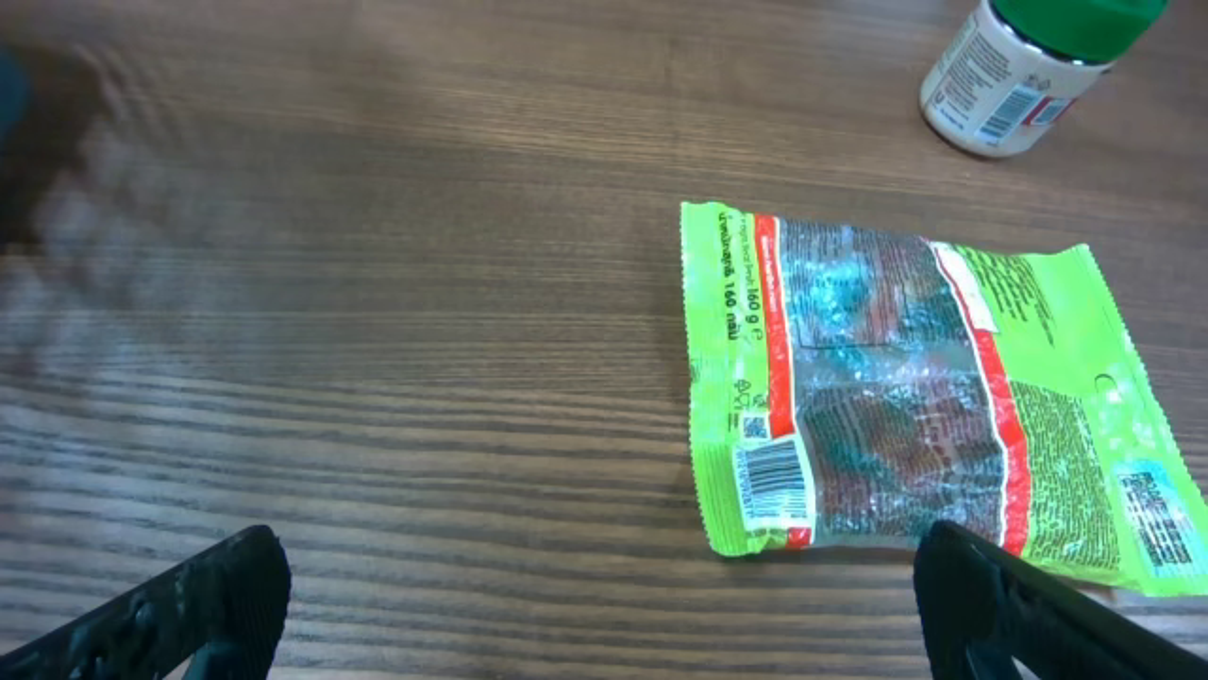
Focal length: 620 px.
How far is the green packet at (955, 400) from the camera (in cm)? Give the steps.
True size ~ 17.7 cm
Edges: (691, 376), (1164, 420)
Size in pixels = sqrt((1164 - 691)**2 + (420 - 376)**2) = 475 px
Distance = focal length * true size / size in pixels = 620 * 17.7 / 475 = 23.1 cm
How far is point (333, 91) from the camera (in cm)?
27.7
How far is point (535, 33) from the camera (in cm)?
32.1
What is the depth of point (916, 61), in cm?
36.5
